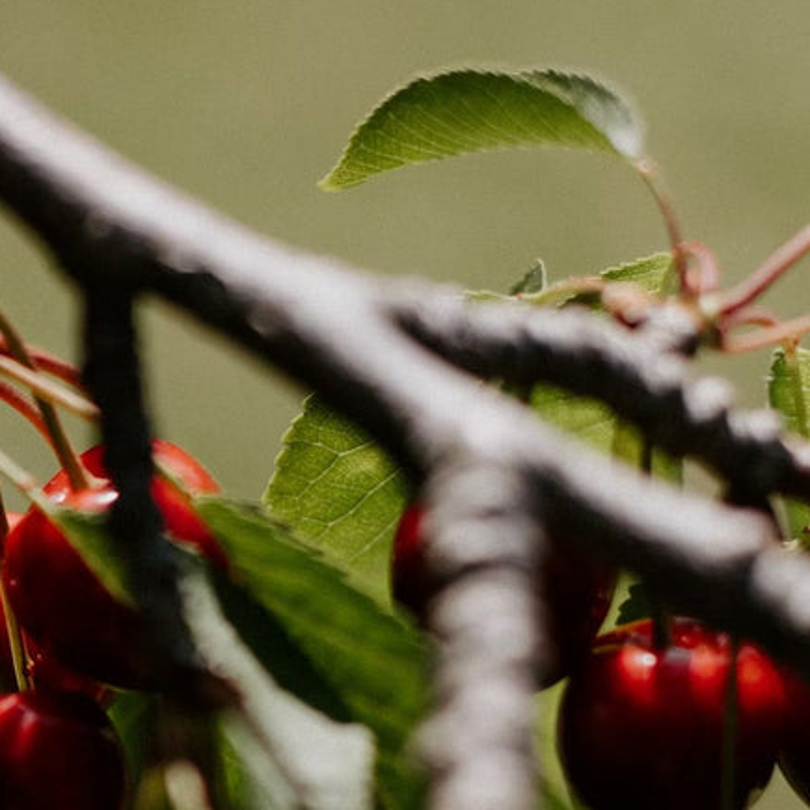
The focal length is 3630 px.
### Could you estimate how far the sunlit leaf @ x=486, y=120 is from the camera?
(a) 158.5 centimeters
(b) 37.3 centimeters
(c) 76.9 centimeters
(b) 37.3 centimeters

